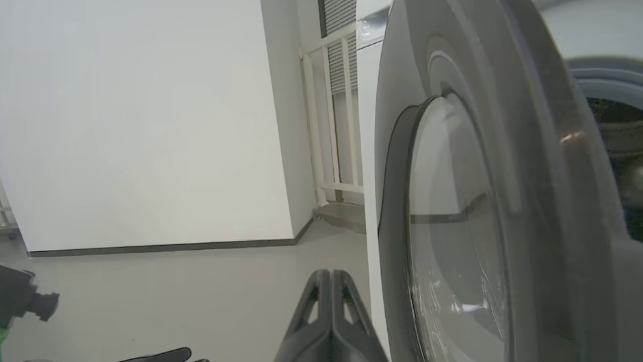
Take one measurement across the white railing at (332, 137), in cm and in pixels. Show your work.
Actual size ≈ 80.4 cm
Edge pixels: (327, 35), (335, 195)
Size in pixels = √((335 - 327)² + (195 - 35)²) = 160 px
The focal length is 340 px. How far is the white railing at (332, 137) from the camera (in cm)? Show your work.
Depth = focal length × actual size / size in pixels = 340 × 80.4 / 160 = 170.9 cm
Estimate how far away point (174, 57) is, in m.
1.442
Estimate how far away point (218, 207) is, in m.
1.649
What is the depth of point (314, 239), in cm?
168.2
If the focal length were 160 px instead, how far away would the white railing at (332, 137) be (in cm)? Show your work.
Depth = focal length × actual size / size in pixels = 160 × 80.4 / 160 = 80.4 cm
